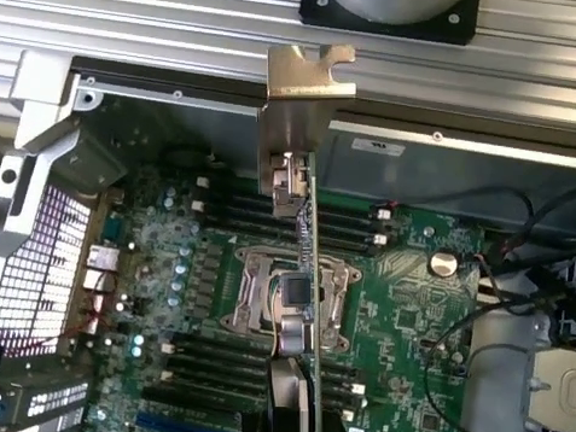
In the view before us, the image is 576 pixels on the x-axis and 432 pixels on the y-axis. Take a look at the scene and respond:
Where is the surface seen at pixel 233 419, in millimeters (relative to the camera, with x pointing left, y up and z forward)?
(42, -158, 356)

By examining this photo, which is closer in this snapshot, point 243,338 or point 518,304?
point 518,304

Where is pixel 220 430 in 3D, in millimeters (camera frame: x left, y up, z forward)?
(52, -167, 355)

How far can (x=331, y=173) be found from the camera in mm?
357

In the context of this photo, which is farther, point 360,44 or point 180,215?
point 360,44

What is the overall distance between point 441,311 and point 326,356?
0.316 ft

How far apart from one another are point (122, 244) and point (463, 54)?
0.35 meters

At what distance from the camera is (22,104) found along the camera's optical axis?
263 millimetres

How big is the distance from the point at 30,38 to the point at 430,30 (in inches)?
14.99

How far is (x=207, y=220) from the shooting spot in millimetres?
391

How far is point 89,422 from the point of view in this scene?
35.7cm

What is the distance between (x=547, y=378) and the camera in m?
0.29

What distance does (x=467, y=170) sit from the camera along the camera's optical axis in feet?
0.95

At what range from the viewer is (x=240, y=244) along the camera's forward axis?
389 millimetres

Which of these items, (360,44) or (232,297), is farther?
(360,44)

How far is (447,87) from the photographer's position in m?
0.44

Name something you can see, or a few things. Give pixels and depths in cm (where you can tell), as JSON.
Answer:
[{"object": "gpu", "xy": [303, 231]}, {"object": "processor socket", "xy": [252, 295], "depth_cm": 37.4}, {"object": "green motherboard", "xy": [411, 304], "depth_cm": 37.8}]

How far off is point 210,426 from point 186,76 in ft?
0.85
